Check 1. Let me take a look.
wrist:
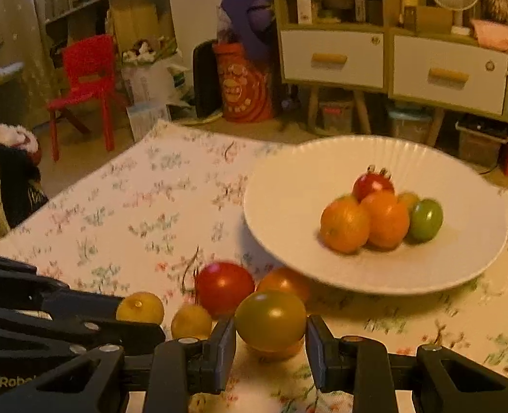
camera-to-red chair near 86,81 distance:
153 cm.
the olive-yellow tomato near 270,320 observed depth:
14 cm.
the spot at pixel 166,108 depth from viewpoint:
148 cm.
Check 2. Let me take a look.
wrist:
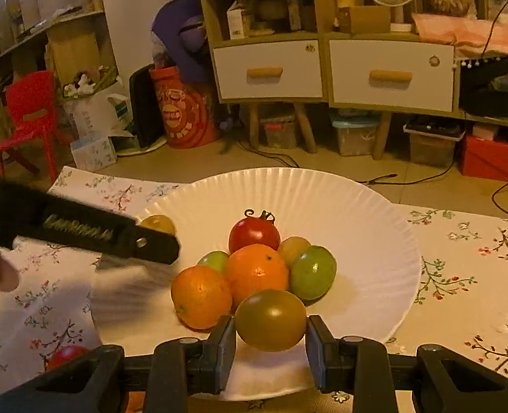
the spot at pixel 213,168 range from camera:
122 cm.
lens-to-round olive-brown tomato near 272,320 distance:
14 cm.
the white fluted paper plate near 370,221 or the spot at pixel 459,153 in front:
The white fluted paper plate near 370,221.
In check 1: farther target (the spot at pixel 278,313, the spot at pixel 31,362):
The spot at pixel 278,313.
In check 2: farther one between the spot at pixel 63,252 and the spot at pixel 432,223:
The spot at pixel 63,252.
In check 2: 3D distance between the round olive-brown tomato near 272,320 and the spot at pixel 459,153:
107 cm.
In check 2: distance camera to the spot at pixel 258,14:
110 cm.
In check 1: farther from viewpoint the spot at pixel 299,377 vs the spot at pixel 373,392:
The spot at pixel 299,377.
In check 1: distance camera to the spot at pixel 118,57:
156 cm.
